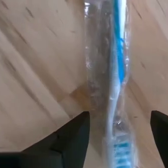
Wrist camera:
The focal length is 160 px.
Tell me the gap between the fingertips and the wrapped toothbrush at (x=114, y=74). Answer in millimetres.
About 29mm.
